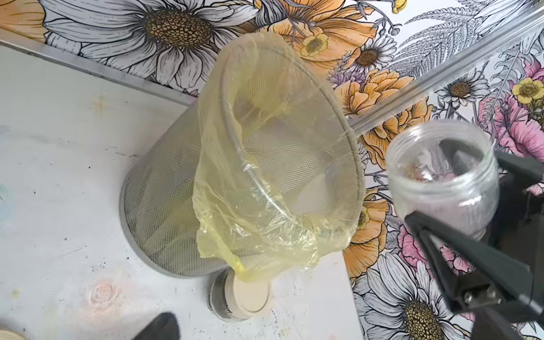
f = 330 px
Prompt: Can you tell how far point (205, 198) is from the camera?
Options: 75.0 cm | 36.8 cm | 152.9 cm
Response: 36.8 cm

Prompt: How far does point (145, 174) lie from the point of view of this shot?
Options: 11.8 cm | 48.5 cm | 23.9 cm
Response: 48.5 cm

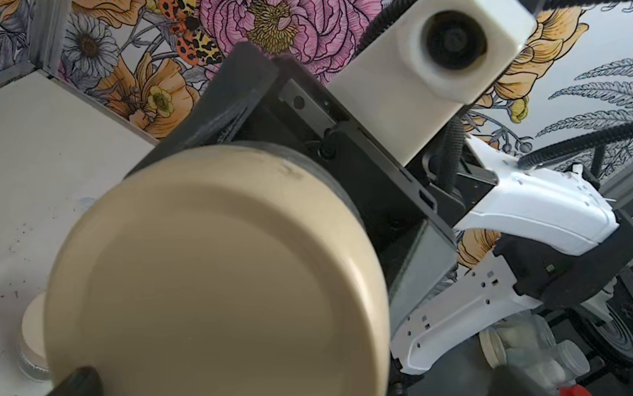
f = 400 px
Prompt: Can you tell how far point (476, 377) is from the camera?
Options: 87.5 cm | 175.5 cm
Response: 87.5 cm

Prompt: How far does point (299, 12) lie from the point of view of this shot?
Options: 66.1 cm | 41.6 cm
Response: 66.1 cm

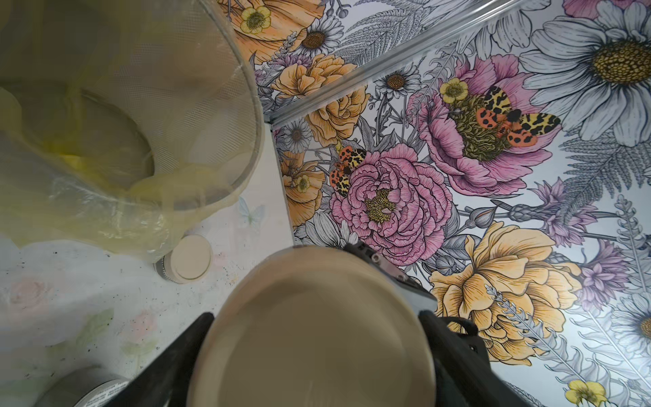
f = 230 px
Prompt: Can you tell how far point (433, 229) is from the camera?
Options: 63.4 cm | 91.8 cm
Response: 63.4 cm

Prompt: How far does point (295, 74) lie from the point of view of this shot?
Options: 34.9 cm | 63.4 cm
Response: 63.4 cm

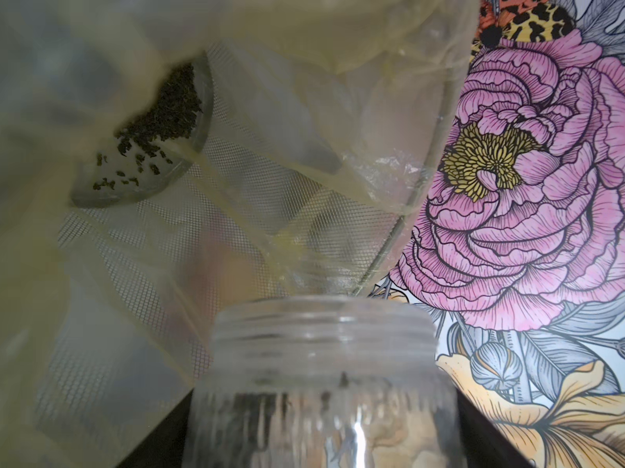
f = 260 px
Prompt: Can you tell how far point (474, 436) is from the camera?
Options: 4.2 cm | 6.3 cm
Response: 6.3 cm

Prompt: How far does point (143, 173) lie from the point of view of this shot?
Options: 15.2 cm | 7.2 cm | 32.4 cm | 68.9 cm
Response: 32.4 cm

